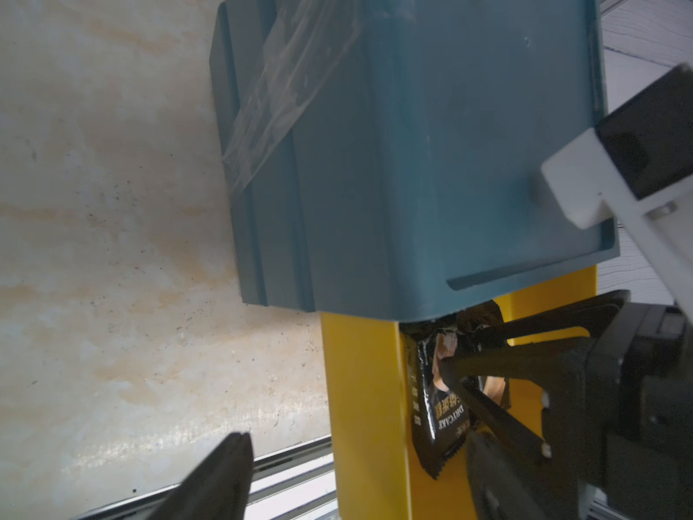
From the viewpoint of this photo, the spot at pixel x=433, y=395 is 17 centimetres away.
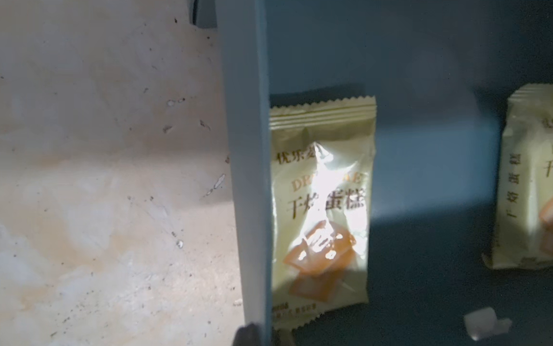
From the viewpoint of this photo, the spot at pixel x=523, y=57 is 15 centimetres away.
